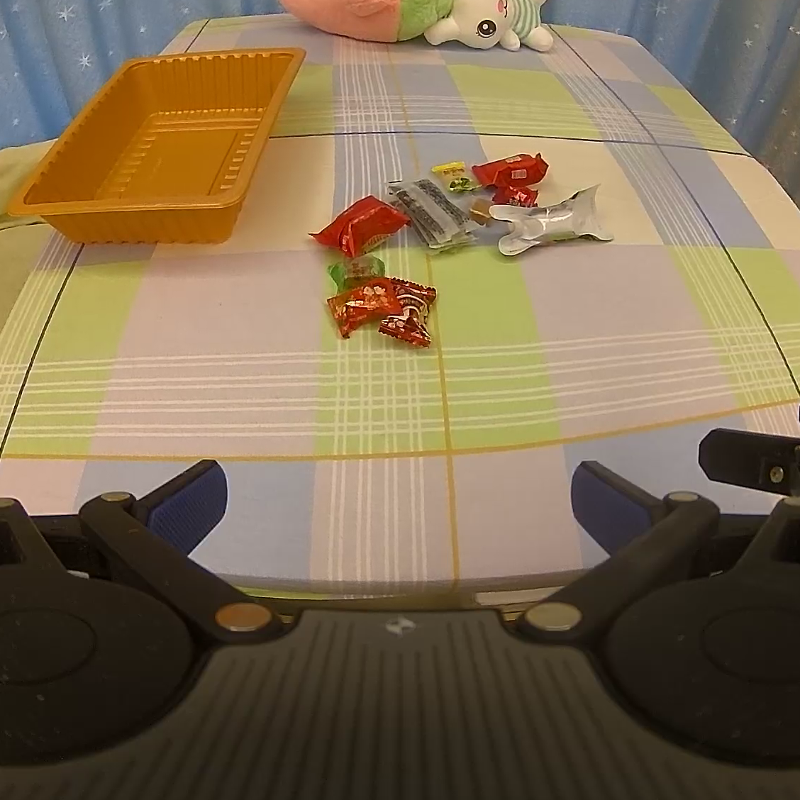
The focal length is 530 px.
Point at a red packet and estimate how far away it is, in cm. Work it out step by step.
Pixel: (362, 225)
Edges: (335, 248), (392, 204)
Apparent size = √((392 − 335)² + (248 − 204)²) = 72 px
Real size ≈ 5.3 cm
Distance from the camera = focal length × real size / apparent size = 530 × 5.3 / 72 = 39.0 cm
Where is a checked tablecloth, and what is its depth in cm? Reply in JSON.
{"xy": [625, 328], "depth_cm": 36.9}
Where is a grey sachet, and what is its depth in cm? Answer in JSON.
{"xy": [432, 213], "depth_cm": 40.4}
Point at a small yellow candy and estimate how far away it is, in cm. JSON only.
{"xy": [456, 175], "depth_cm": 45.6}
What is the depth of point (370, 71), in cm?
60.6
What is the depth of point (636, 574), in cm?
6.7
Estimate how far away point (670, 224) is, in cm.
45.0
